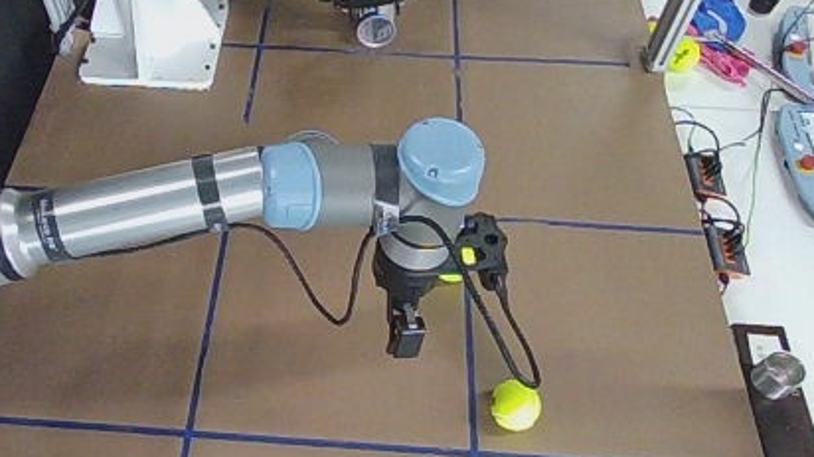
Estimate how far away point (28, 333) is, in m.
1.110
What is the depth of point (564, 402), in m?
1.048
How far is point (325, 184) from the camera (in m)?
0.622
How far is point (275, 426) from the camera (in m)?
1.025
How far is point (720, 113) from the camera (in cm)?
151.1
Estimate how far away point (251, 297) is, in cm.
114.8
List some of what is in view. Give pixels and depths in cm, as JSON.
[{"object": "blue and pink cloth", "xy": [722, 14], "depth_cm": 168.0}, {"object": "small metal cup", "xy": [775, 376], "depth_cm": 107.7}, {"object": "spare yellow tennis ball", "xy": [684, 56], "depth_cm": 155.1}]
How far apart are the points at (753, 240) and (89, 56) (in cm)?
129.6
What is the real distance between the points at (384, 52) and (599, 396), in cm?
77.9
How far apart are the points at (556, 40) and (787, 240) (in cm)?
57.5
